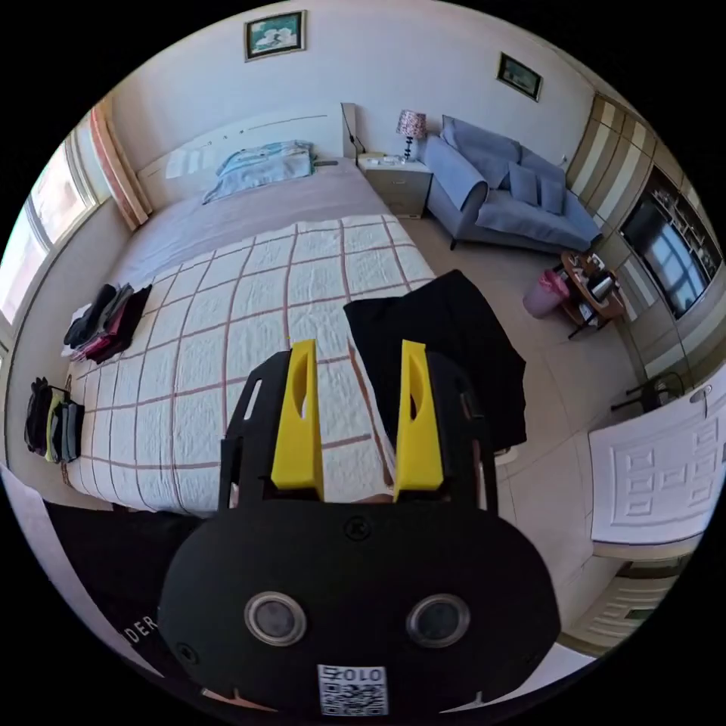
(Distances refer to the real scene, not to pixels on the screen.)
Q1. Estimate the distance that separates the spot at pixel (307, 189) and the spot at pixel (352, 237). Roughly is fine.
A1. About 611 millimeters

Q2. what depth is the spot at pixel (403, 198) at
Roughly is fine.
A2. About 1489 millimeters

Q3. How far is the spot at pixel (273, 252) from the spot at pixel (283, 327)? Roughly is fine.
A3. About 342 millimeters

Q4. How much distance separates the camera from the spot at pixel (218, 233)? Roughly is fine.
A4. About 737 millimeters

Q5. Say the depth of the spot at pixel (283, 327). Roughly is fine.
A5. About 511 millimeters

Q6. Depth of the spot at pixel (404, 255) from the viewer? Roughly is fine.
A6. About 628 millimeters

Q7. Tell me the distance from the viewpoint to the spot at pixel (307, 189). Roughly is fine.
A7. About 884 millimeters

Q8. What's the camera depth reading for the spot at pixel (273, 252)? Roughly is fine.
A8. About 637 millimeters

